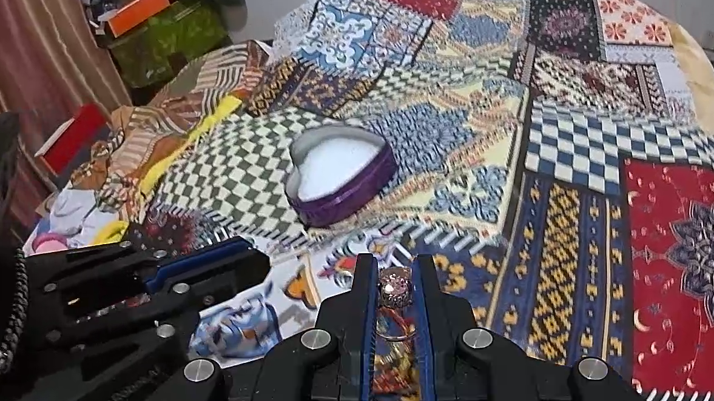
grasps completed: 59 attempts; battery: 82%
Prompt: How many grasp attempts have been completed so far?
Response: So far, 59 grasp attempts have been completed.

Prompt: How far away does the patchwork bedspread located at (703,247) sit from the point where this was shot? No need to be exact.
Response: 0.19 m

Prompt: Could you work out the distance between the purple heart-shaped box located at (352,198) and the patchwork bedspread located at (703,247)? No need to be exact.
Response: 0.28 m

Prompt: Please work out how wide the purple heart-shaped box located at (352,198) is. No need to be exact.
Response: 0.10 m

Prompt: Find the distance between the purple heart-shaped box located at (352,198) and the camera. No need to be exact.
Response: 0.31 m

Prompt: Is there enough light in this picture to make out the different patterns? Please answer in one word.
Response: Yes

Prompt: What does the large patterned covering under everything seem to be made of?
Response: It seems to be made of pieces of printed fabric joined together.

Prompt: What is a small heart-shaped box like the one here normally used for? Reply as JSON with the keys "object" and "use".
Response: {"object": "heart-shaped box", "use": "holding small gifts or jewellery"}

